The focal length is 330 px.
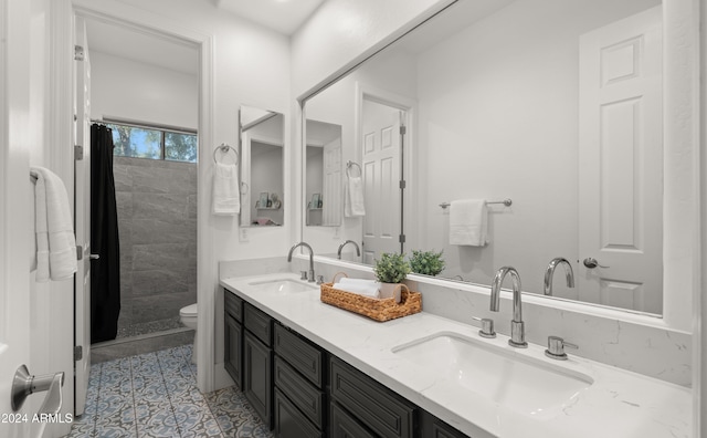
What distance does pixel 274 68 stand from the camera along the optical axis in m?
2.62

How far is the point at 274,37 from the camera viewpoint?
2621 mm

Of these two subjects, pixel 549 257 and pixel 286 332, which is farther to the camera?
pixel 286 332

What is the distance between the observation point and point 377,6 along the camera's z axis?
71.3 inches

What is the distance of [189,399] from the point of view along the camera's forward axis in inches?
86.7

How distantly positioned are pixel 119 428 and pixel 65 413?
1.08 feet

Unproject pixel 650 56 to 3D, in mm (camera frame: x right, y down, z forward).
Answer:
(832, -454, 936)

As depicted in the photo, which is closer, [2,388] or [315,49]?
[2,388]

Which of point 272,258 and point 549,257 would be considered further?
point 272,258

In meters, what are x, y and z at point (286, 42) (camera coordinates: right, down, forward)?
(-0.54, -1.42, 2.69)

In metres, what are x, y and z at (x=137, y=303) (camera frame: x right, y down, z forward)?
(-2.19, 0.86, 3.38)

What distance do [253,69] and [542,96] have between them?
81.5 inches

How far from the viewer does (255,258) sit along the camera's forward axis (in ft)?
8.21

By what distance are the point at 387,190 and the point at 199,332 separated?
1.64 m

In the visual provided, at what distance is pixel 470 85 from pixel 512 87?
0.19 meters

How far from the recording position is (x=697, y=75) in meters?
0.40

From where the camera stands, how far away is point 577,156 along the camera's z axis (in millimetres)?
1099

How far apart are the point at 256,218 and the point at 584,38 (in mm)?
2143

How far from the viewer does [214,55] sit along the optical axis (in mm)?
2336

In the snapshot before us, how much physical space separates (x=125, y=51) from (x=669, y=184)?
13.0 feet

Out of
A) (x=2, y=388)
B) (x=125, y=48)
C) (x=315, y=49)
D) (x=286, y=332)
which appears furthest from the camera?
(x=125, y=48)

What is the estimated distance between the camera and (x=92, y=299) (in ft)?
9.48

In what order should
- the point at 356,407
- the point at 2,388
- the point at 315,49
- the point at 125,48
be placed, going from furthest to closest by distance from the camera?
the point at 125,48, the point at 315,49, the point at 356,407, the point at 2,388
